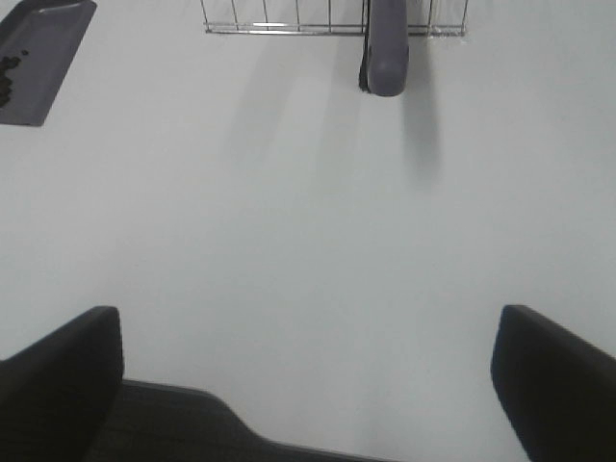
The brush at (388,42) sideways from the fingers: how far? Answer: Probably 5.7 cm to the right.
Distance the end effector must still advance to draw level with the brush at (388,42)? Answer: Roughly 23.1 cm.
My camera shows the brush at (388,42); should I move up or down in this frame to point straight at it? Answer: In the picture, up.
